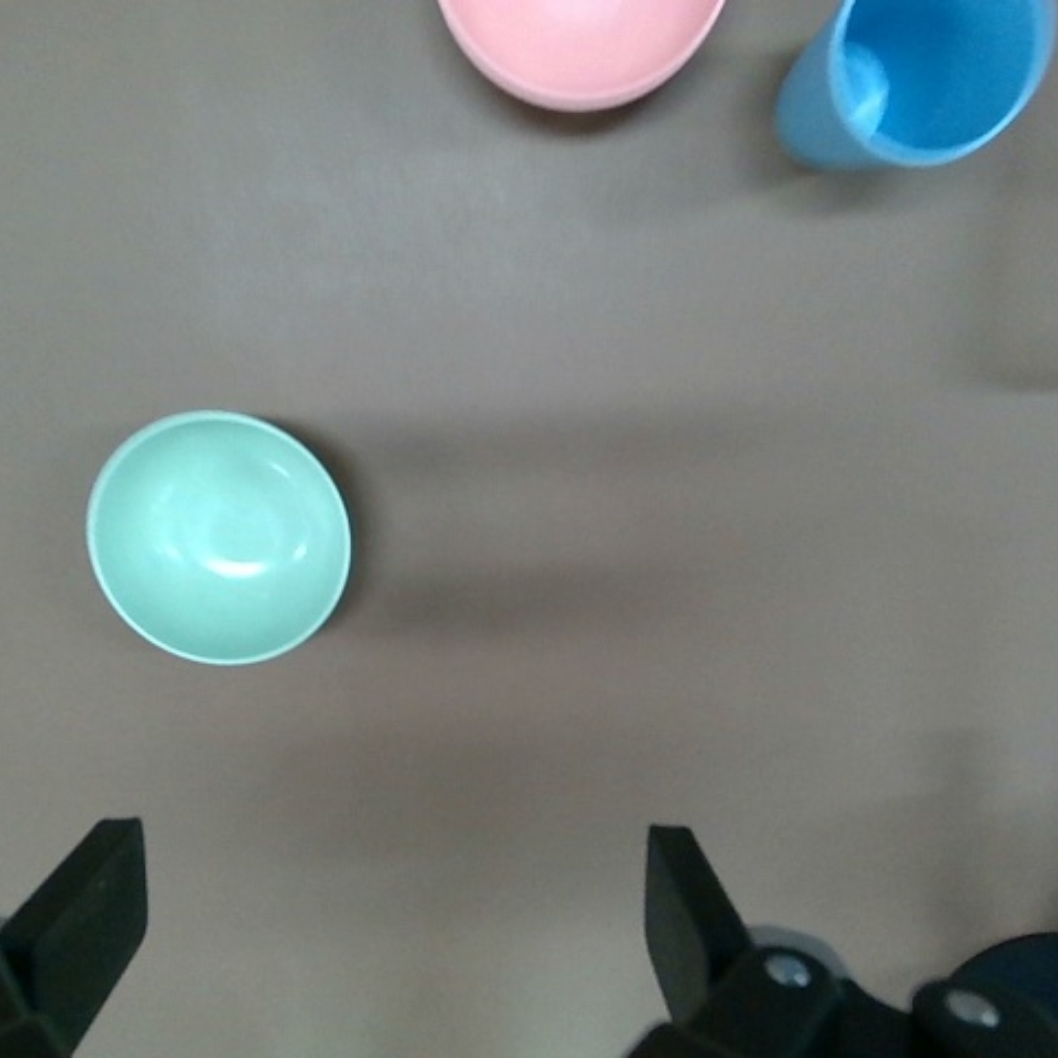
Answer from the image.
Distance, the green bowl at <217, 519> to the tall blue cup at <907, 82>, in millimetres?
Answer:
416
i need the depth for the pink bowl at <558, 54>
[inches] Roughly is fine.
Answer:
16
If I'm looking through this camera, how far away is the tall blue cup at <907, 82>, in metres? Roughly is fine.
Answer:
0.41
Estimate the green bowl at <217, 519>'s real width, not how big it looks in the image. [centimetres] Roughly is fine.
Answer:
14
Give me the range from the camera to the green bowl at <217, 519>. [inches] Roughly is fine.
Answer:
19
